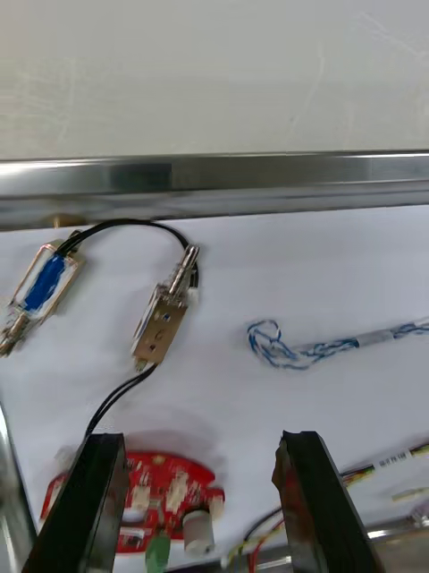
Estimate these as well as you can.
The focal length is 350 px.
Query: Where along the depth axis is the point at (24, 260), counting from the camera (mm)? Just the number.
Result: 143
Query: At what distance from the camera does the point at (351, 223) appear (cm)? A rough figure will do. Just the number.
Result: 17
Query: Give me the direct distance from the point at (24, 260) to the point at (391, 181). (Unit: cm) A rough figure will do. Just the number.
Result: 15
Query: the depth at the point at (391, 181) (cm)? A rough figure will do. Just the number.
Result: 13
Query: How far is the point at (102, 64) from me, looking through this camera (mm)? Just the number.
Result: 129
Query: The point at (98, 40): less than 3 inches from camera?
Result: No.
